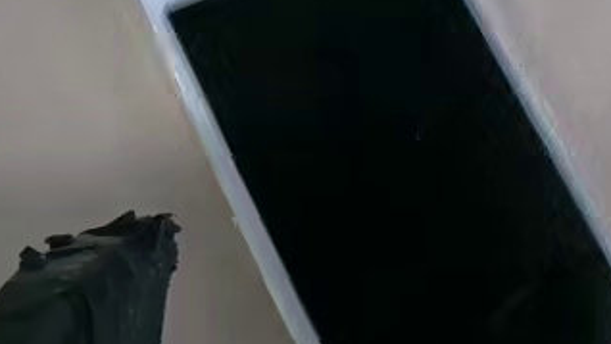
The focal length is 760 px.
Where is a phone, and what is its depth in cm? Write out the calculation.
Location: (406, 198)
Edges: (263, 276), (555, 130)
Size in pixels = √((555 - 263)² + (276 - 130)²) = 326 px
Real size ≈ 5.4 cm
Depth = focal length · real size / size in pixels = 760 · 5.4 / 326 = 12.6 cm
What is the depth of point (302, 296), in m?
0.115
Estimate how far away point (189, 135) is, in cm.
12.4
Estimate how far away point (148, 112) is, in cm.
12.6
